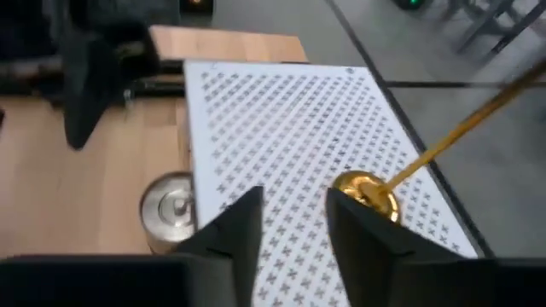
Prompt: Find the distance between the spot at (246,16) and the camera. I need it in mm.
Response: 2187 mm

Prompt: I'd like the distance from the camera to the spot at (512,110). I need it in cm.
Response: 234.8 cm

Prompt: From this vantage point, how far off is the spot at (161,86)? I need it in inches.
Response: 17.2 in

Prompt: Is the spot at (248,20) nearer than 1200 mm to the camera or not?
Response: no

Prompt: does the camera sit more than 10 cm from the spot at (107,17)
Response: yes

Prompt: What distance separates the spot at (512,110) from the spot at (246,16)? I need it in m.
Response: 2.379 m

